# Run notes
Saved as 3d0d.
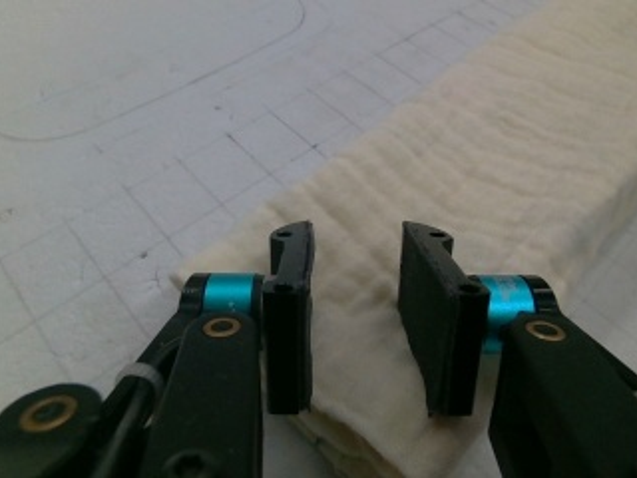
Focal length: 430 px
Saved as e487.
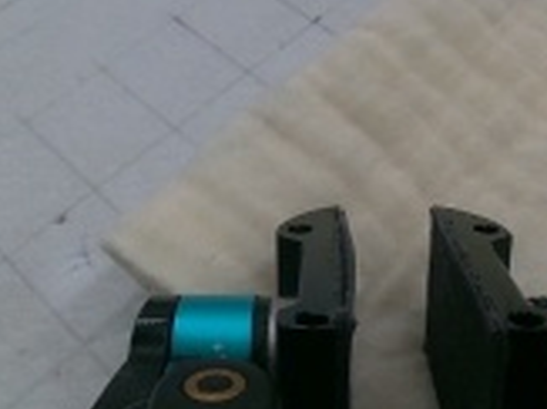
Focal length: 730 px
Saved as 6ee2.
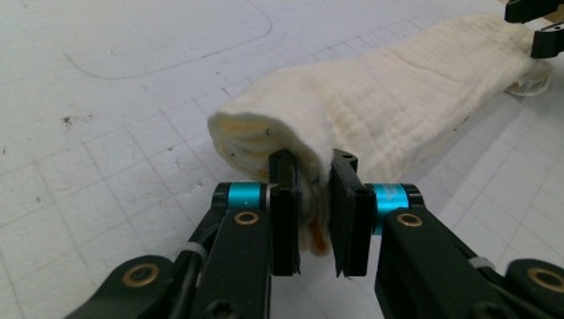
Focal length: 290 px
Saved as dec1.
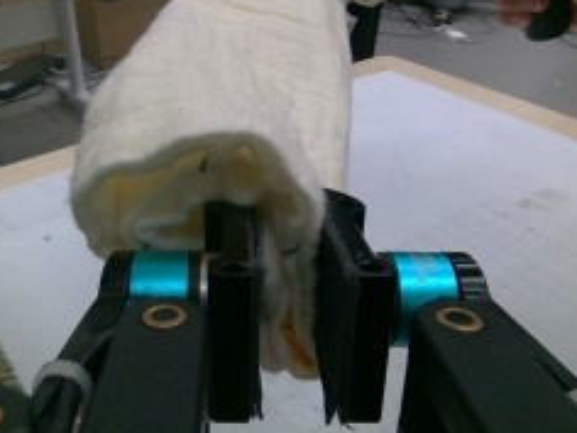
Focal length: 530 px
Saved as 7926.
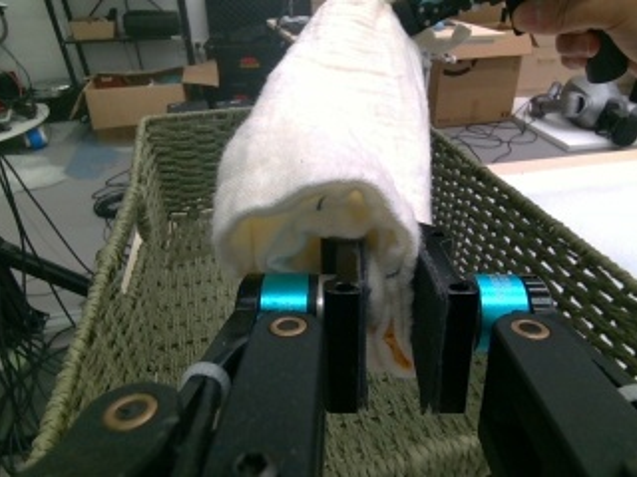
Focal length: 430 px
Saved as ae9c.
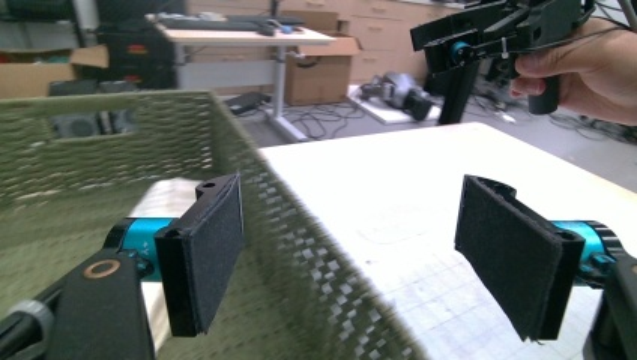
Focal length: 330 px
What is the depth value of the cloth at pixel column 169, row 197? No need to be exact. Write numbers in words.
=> Thirty-eight centimetres.
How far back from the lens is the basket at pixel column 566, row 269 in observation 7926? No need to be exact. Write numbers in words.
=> Twenty-four centimetres.
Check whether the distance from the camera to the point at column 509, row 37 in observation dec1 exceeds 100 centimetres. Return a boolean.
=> True
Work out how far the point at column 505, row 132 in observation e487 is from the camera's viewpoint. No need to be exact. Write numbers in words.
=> Thirteen centimetres.
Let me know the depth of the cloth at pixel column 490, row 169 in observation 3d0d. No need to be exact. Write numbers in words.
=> Fourteen centimetres.
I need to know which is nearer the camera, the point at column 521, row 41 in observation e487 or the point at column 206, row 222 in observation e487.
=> The point at column 206, row 222 in observation e487.
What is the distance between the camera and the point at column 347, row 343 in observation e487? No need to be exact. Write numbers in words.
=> Seven centimetres.
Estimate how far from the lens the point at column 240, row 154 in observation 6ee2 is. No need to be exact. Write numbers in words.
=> Twelve centimetres.
